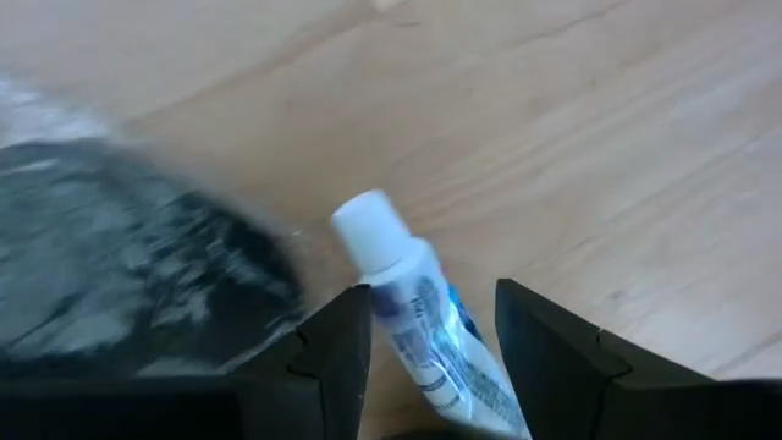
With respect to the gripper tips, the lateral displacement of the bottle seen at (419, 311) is 0.1 in to the left.
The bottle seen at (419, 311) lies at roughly 4.5 in from the camera.
